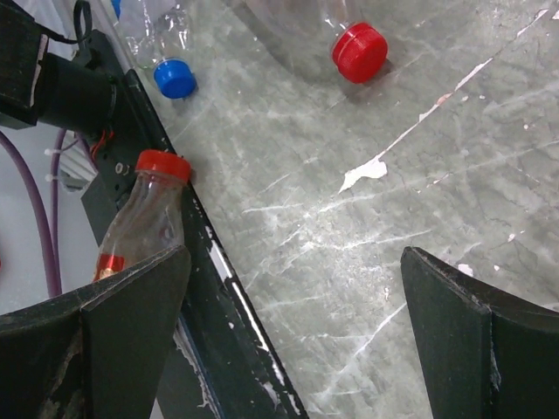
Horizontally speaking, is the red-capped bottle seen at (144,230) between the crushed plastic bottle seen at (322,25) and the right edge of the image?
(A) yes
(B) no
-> B
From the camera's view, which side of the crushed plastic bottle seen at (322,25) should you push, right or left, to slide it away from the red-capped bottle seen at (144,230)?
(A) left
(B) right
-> A
